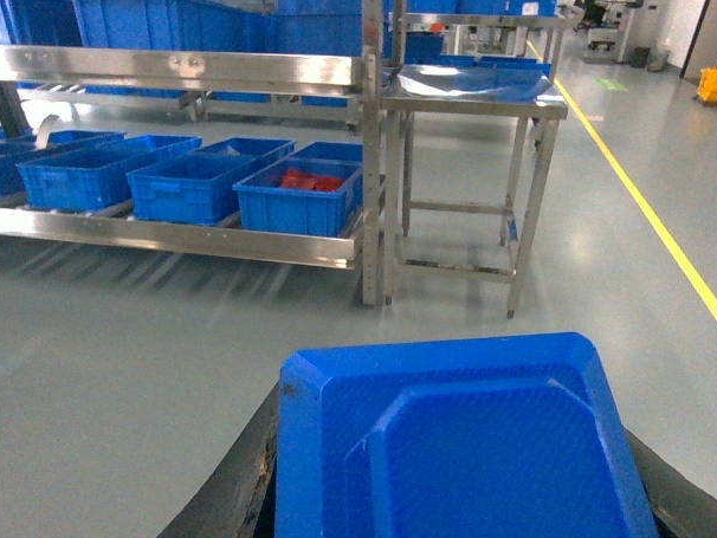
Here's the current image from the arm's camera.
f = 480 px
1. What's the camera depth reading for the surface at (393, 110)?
143 cm.
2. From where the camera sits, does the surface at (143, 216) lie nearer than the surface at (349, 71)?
No.
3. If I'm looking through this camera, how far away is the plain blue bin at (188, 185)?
161 cm.
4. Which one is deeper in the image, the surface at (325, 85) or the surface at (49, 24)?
The surface at (49, 24).
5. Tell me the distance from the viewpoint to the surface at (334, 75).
127 cm.
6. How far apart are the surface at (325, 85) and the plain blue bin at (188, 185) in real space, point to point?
61 cm.
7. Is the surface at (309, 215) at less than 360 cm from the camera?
Yes.
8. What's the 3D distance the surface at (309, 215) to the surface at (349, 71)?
46 cm.
